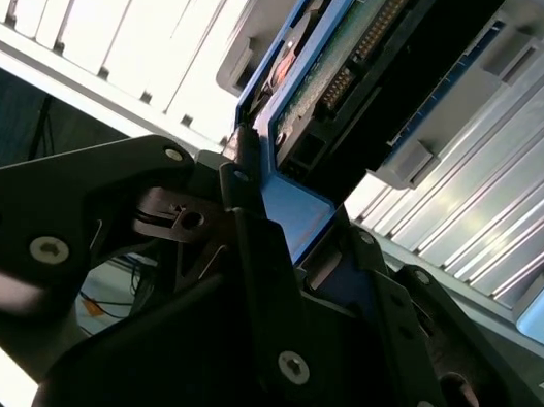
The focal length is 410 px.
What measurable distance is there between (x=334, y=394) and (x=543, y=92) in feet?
1.24

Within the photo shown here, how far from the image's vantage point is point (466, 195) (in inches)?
16.14

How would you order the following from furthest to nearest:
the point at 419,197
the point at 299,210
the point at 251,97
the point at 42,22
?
the point at 419,197
the point at 42,22
the point at 251,97
the point at 299,210

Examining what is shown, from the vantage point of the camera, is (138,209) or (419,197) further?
(419,197)

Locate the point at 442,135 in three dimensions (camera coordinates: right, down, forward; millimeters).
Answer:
(150, -60, 367)

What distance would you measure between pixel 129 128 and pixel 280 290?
32.0 cm

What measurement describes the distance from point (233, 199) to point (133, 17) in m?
0.28

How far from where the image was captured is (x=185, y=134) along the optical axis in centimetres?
36.9

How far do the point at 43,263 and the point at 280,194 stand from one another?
0.258 ft

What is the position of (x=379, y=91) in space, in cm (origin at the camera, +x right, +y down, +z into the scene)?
(3.1, -3.3, 12.0)

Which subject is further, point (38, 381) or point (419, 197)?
point (419, 197)

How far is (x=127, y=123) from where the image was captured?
359 millimetres

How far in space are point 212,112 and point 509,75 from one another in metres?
0.24

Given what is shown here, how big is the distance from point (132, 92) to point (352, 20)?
0.27m

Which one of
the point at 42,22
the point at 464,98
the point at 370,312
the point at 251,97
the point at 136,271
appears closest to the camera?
the point at 370,312

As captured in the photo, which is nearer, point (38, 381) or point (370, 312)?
point (38, 381)

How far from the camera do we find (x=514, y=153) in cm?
38.6

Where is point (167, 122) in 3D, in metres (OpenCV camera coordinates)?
(-0.094, -0.073, 0.363)

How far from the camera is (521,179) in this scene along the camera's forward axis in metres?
0.40

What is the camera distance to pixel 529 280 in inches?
18.49

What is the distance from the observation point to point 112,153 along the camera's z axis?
3.87 inches

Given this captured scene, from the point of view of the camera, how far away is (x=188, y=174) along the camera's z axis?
111mm

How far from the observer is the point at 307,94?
141mm
